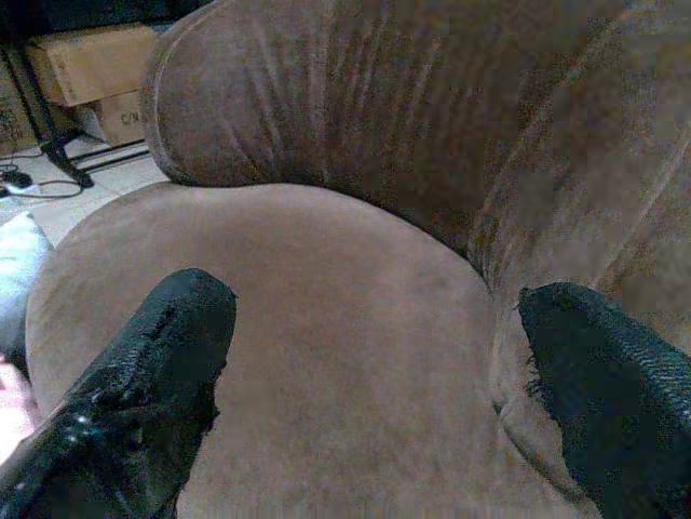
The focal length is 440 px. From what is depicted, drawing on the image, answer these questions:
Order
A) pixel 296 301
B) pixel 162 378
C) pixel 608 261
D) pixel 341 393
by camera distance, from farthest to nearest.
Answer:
pixel 296 301 → pixel 341 393 → pixel 608 261 → pixel 162 378

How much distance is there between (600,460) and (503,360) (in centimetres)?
32.0

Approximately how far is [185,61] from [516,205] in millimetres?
553

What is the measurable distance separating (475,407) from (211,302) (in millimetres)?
368

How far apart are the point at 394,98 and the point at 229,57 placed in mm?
279

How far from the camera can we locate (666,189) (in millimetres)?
284

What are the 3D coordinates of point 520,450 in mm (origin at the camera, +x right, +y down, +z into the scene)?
(146, 163, 363)

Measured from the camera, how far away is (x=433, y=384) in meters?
0.411

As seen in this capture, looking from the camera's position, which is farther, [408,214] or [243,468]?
[408,214]

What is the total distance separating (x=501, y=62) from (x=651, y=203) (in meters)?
0.310

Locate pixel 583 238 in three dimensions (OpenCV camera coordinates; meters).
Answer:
(0.170, -0.012, 0.312)

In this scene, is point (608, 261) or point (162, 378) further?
point (608, 261)

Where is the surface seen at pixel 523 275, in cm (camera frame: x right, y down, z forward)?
(15.4, 1.7, 37.9)

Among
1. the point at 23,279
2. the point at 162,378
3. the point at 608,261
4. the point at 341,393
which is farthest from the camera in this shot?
the point at 23,279

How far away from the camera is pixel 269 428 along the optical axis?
0.357 metres

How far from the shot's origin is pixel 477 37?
55.1cm

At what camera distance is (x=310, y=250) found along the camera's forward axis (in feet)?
1.835

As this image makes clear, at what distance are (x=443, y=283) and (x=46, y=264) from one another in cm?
52.3

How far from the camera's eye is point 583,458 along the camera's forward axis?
7.7 centimetres

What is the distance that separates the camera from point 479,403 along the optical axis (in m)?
0.406

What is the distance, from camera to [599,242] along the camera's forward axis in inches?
11.72

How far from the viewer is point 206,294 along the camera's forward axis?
0.301 feet
